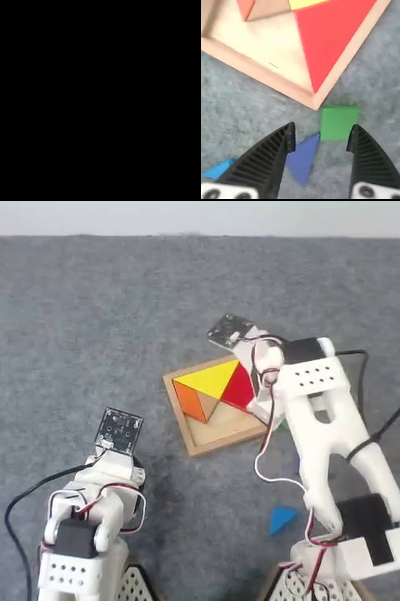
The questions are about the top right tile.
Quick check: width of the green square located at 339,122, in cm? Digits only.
3.5

